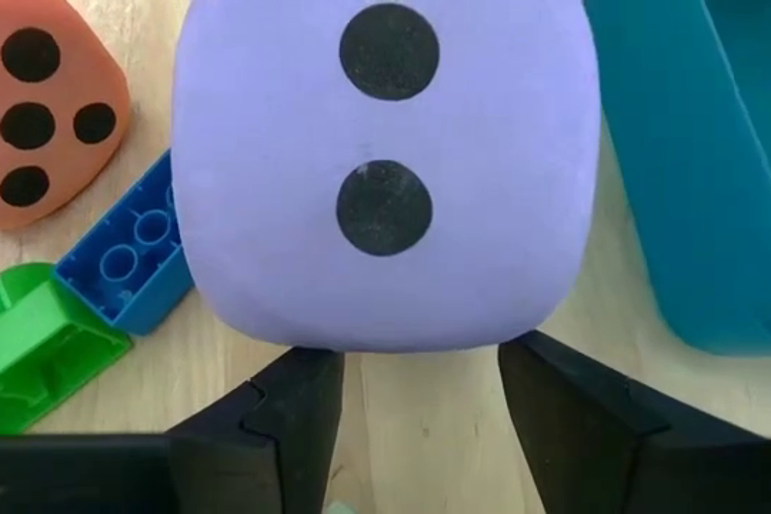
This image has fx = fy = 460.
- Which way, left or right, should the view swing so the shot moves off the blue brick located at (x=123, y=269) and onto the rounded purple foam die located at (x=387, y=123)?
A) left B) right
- B)
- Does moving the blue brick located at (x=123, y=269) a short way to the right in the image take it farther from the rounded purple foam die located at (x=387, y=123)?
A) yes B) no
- B)
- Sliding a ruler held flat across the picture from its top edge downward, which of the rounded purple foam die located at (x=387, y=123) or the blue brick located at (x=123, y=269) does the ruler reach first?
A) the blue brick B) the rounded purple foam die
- B)
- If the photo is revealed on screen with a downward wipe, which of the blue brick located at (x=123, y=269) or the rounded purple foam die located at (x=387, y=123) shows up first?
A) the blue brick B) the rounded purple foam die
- B)
